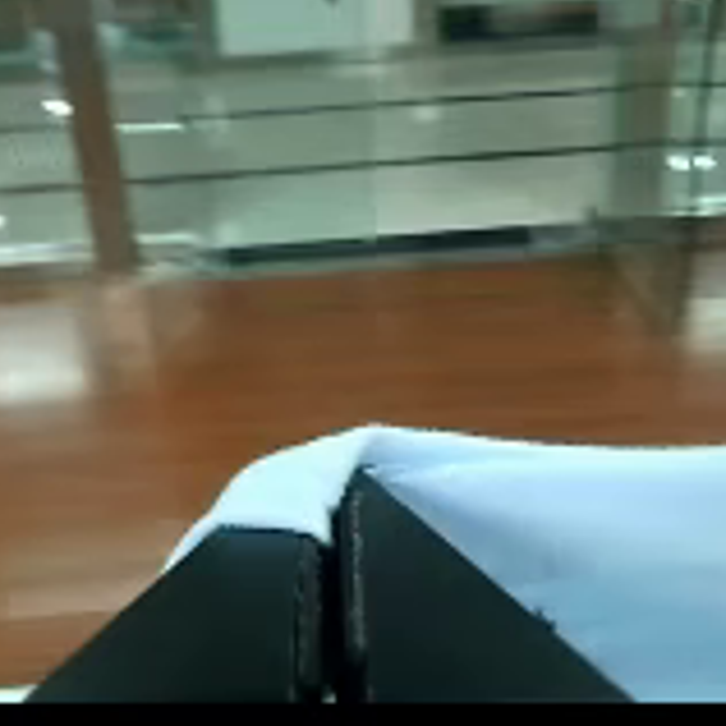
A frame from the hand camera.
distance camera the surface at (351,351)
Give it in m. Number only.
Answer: 1.35
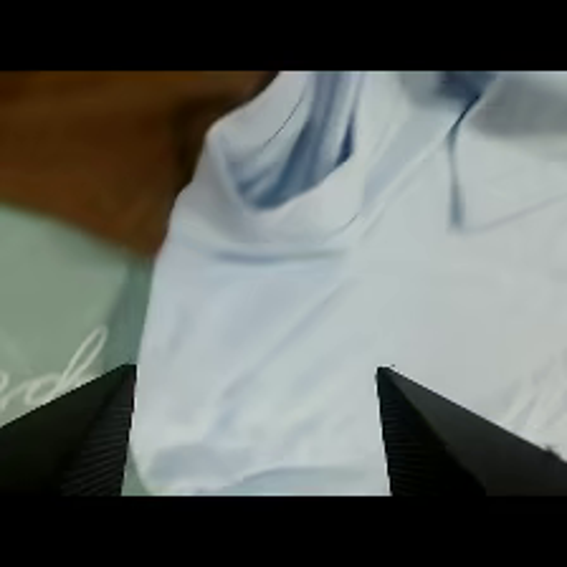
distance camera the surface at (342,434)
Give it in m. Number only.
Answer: 0.34
